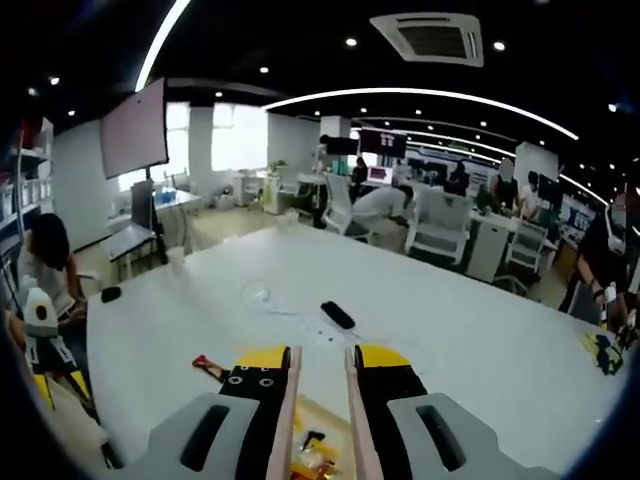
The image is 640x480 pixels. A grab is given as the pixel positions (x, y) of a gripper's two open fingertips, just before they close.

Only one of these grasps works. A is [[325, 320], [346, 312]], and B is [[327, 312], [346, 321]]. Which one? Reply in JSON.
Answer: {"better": "A", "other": "too_narrow"}

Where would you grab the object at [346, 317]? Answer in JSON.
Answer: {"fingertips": [[327, 326], [352, 314]]}

